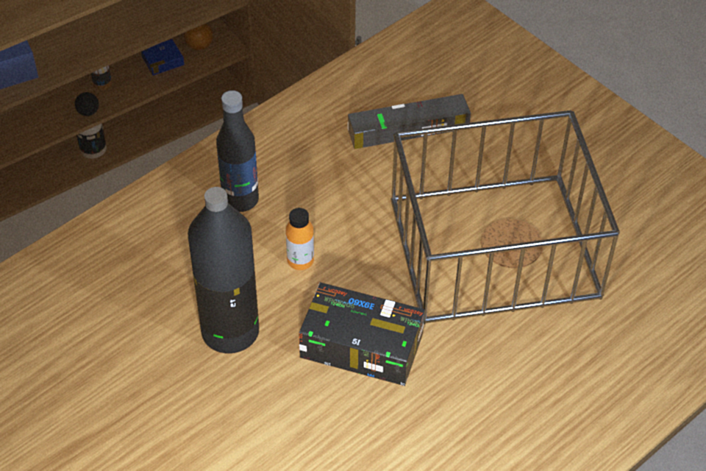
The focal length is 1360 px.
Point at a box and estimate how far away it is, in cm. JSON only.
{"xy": [361, 333], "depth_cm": 197.5}
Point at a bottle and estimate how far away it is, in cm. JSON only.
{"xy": [299, 240], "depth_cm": 207.1}
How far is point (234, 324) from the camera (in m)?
1.976
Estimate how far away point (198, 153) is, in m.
2.281
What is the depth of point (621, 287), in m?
2.114
